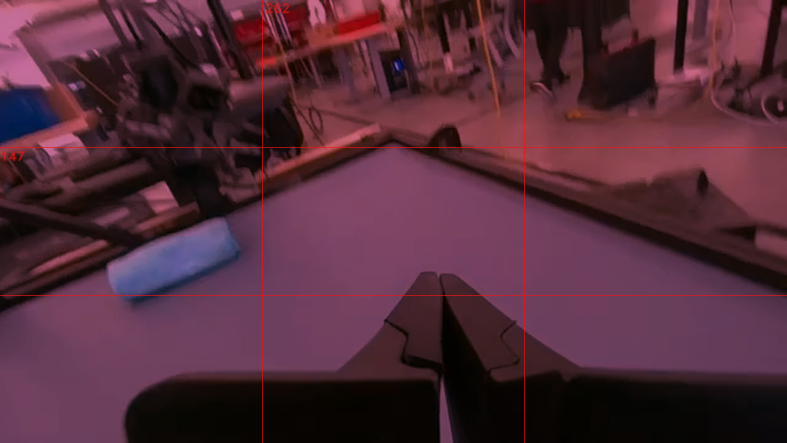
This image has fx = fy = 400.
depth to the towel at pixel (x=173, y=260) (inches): 20.1
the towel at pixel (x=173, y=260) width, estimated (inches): 2.7
